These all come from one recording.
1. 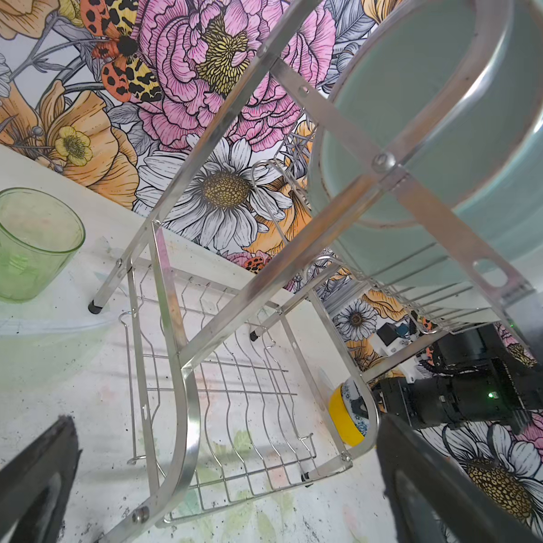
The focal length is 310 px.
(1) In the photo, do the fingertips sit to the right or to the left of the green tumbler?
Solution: right
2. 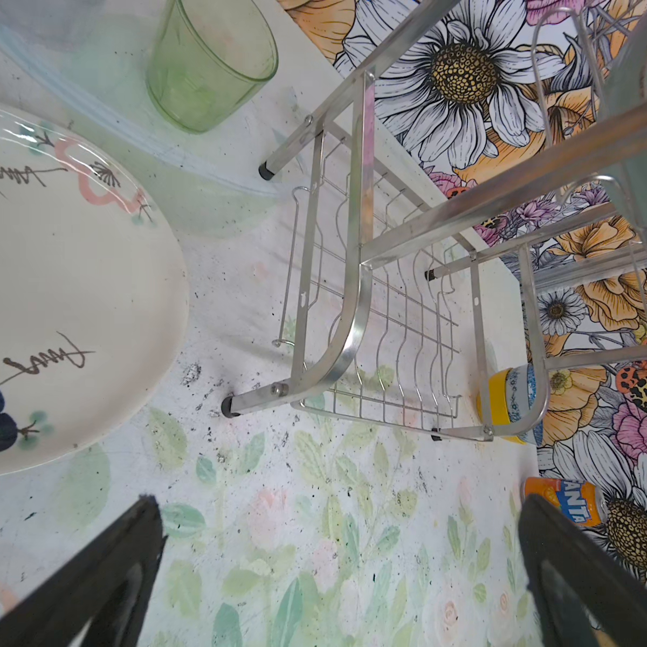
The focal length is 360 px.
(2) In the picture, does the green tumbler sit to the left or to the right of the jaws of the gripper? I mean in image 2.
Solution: left
